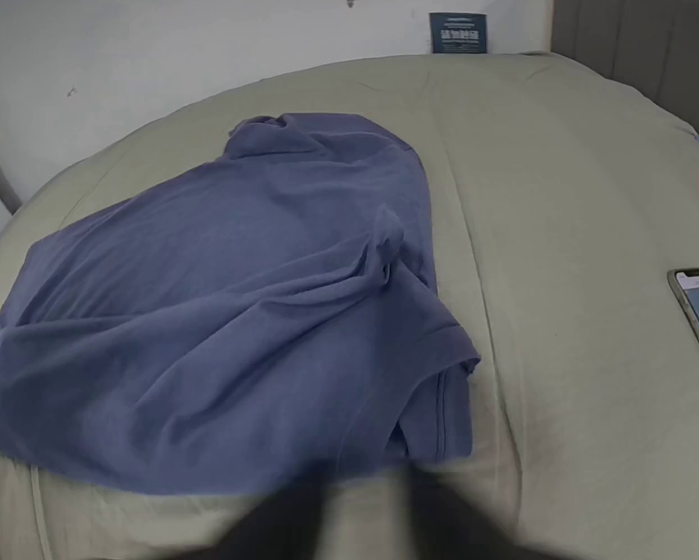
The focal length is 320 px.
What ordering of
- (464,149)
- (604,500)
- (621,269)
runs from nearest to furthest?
(604,500) → (621,269) → (464,149)

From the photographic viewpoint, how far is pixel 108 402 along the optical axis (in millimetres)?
161

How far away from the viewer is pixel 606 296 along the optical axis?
16.7 centimetres

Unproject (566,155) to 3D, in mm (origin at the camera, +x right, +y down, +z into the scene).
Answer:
(224, -141, 273)

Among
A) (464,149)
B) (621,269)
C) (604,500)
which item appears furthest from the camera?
(464,149)

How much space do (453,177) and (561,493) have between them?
9.83 inches

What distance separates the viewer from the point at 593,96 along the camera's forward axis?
0.39 m

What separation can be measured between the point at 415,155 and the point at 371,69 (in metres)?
0.49

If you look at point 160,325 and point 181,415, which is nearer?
point 181,415

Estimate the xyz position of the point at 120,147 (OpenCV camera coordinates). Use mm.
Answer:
(-618, -385, 688)

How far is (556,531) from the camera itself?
9.2cm

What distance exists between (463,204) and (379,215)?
0.278 feet

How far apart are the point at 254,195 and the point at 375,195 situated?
10.5 cm

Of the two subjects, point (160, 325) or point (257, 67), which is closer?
point (160, 325)

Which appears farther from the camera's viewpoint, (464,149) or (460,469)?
(464,149)

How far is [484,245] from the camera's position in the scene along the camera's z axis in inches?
8.25

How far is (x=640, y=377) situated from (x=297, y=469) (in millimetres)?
198

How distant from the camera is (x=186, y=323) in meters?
0.18

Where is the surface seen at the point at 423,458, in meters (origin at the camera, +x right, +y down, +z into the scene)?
(0.030, 0.072, 0.114)

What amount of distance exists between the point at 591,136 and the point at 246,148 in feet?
1.33

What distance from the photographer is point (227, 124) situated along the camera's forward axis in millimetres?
494

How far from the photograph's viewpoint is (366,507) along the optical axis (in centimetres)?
11.4

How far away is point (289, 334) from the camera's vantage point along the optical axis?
0.16 metres
